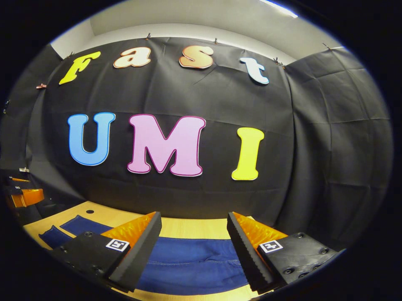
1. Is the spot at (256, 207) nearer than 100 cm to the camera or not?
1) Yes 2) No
1
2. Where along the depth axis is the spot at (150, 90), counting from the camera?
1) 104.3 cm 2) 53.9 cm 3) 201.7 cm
2
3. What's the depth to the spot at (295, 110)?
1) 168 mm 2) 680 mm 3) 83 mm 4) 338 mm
2
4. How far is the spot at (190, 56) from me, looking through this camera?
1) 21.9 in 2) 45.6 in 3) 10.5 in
1
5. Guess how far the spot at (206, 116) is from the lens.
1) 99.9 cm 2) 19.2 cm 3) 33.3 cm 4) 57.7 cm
4
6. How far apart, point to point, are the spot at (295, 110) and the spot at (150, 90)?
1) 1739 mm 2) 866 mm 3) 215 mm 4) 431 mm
2
